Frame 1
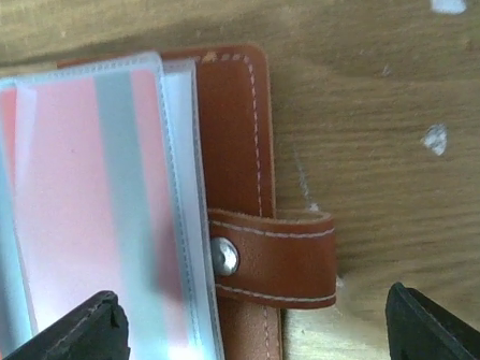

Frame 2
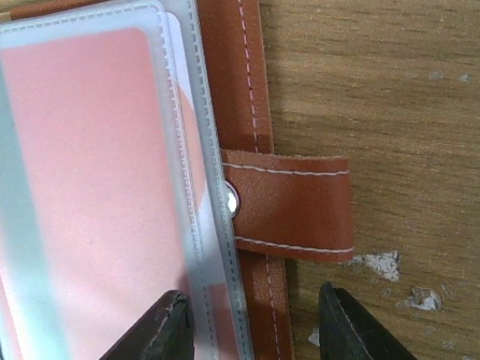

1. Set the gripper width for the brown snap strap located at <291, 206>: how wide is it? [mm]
Approx. 23 mm.
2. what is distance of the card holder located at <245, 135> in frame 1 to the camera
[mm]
Approx. 100 mm.
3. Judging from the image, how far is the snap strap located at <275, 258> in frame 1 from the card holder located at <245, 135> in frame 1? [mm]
Approx. 30 mm.
